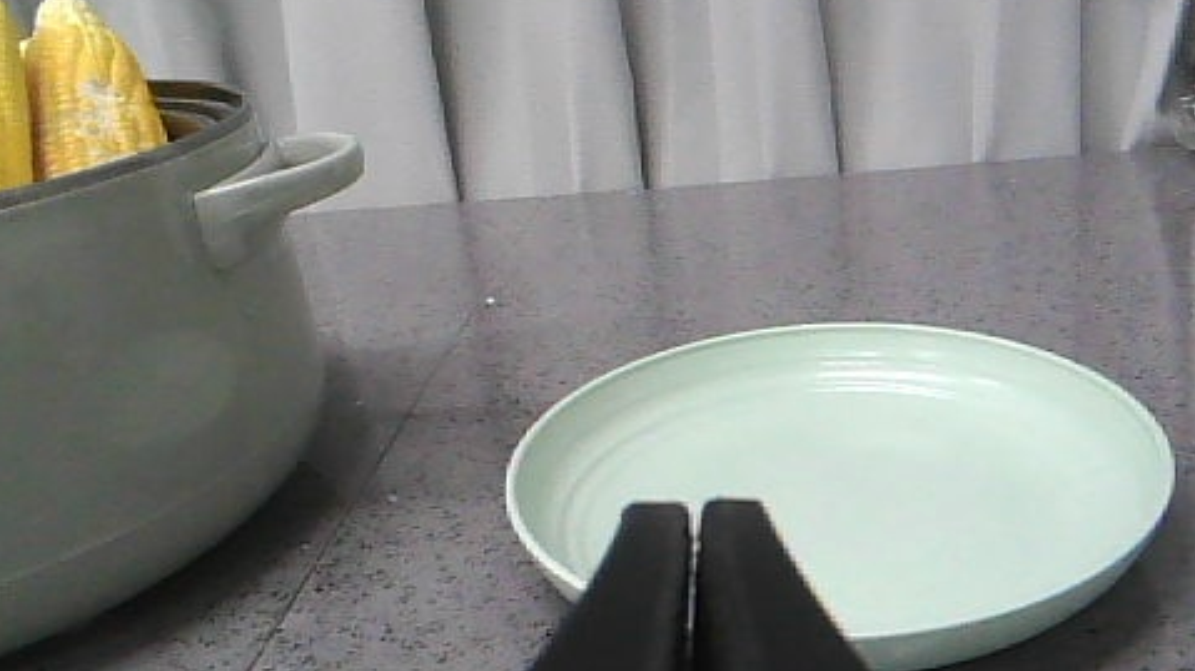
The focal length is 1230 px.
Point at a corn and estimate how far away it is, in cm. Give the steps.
Position in the image: (93, 115)
Edge pixels: (30, 91), (136, 61)
Size in pixels = √((136 - 30)² + (91 - 61)²) = 110 px
True size ≈ 3.7 cm
Depth = focal length · true size / size in pixels = 1230 · 3.7 / 110 = 41.4 cm
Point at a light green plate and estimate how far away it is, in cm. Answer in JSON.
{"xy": [959, 485], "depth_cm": 39.1}
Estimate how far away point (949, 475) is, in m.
0.40
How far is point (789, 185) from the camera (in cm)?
79.0
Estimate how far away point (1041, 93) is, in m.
0.79
